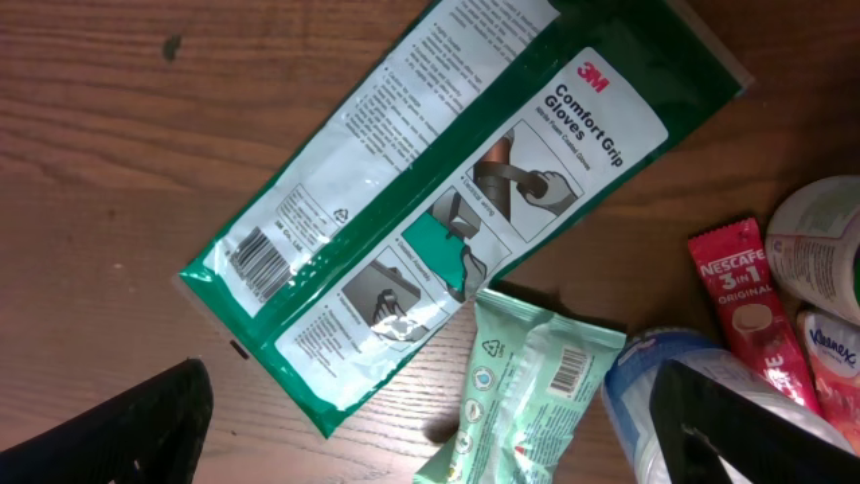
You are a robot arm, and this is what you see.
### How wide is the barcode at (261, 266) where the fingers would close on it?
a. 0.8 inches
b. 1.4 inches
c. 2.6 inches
b

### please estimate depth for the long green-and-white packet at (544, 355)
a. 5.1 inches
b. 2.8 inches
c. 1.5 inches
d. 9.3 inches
d

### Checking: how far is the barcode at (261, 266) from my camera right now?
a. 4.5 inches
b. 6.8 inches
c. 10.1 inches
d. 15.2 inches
c

